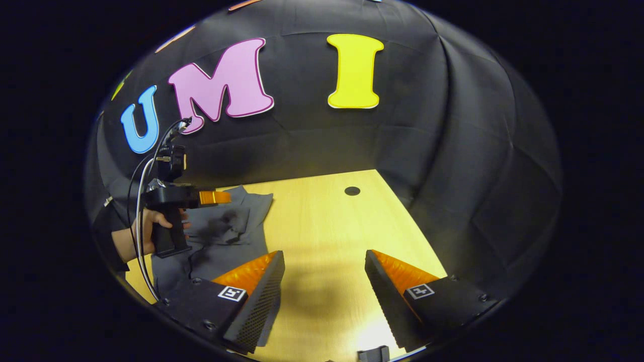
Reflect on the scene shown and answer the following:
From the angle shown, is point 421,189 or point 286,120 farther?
point 421,189

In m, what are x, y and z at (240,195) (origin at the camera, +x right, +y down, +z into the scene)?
(-0.318, 0.047, 0.561)

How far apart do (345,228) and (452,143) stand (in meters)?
0.51

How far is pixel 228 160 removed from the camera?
0.52 meters

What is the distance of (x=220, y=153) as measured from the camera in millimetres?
489

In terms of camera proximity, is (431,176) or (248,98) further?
(431,176)

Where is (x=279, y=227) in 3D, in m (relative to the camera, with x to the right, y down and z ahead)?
(-0.121, 0.133, 0.421)

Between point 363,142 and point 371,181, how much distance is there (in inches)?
6.40

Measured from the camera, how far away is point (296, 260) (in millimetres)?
323

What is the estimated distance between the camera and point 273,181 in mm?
646

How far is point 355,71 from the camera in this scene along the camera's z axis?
33.7 centimetres

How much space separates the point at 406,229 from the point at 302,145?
430mm

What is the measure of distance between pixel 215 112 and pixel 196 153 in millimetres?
210

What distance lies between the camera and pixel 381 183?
555 mm

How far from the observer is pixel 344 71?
33.7cm

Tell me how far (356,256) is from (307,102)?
0.47 meters

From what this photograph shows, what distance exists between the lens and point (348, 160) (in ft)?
1.96

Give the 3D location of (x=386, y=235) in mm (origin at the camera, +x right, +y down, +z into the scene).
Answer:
(155, 138, 355)

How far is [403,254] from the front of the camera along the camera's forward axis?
0.30 meters

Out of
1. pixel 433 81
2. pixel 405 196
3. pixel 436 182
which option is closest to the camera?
pixel 433 81

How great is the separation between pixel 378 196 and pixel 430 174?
0.29m

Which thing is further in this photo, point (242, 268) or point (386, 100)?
point (386, 100)

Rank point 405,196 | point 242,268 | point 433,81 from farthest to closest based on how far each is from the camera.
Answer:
point 405,196 → point 433,81 → point 242,268
